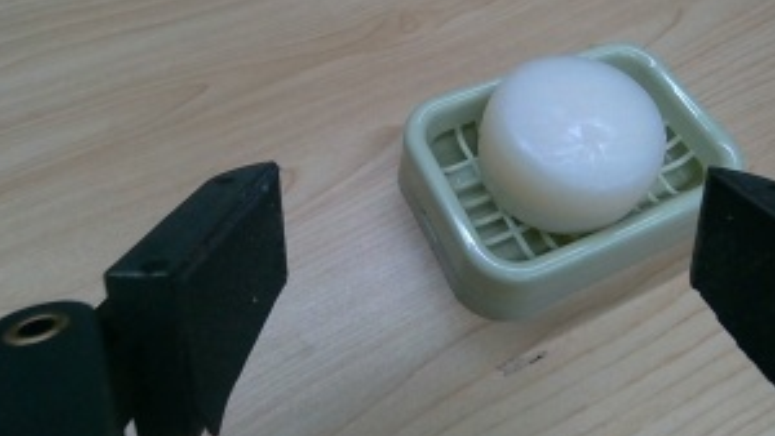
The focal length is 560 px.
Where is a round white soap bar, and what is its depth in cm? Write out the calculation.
Position in the image: (572, 130)
Edge pixels: (479, 144), (665, 144)
Size in the image = 665 − 479 = 186 px
Actual size ≈ 6.6 cm
Depth = focal length × actual size / size in the image = 560 × 6.6 / 186 = 19.9 cm
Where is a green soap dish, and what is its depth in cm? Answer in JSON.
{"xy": [515, 267], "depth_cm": 18.7}
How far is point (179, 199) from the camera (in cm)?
22.7
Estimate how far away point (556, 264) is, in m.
0.19
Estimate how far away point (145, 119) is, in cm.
24.7
